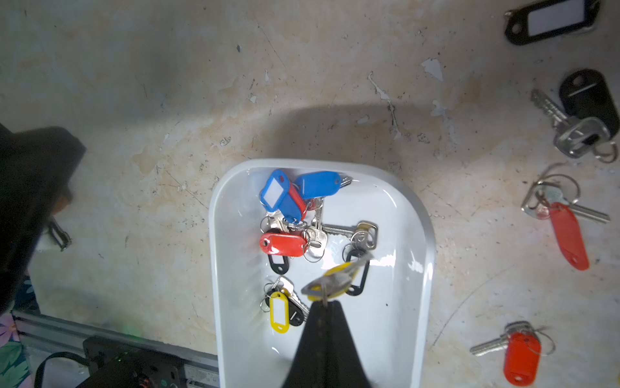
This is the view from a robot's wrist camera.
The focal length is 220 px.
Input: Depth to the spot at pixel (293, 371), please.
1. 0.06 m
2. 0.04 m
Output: 1.
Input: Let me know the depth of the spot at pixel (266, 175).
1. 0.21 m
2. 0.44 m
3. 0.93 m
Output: 1.
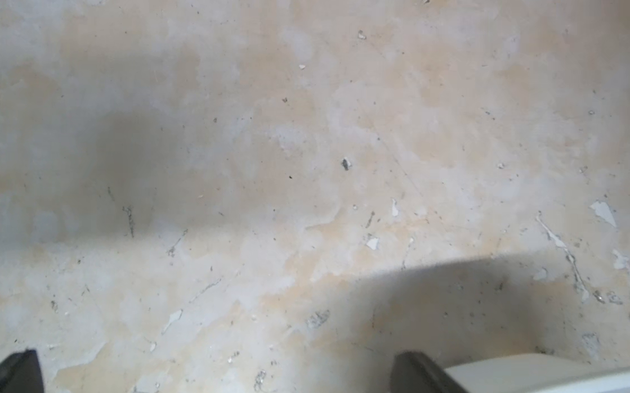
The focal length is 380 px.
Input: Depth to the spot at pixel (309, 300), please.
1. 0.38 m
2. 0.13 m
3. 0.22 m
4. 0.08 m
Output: 3.
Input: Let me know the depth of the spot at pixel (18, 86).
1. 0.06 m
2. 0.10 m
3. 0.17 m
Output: 3.
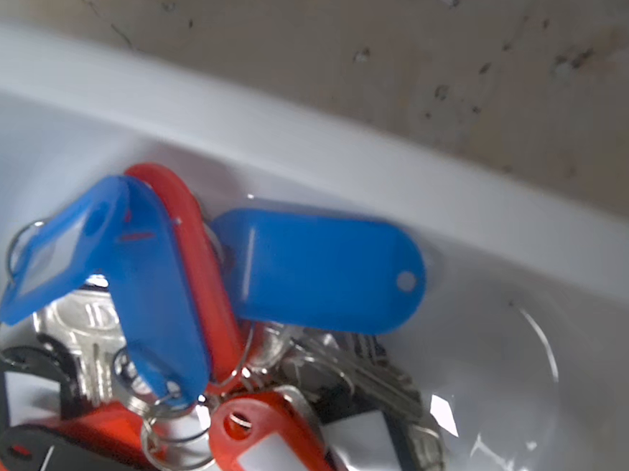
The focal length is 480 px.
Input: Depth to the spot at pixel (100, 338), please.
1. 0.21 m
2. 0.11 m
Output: 2.
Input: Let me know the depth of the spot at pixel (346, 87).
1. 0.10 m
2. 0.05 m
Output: 1.
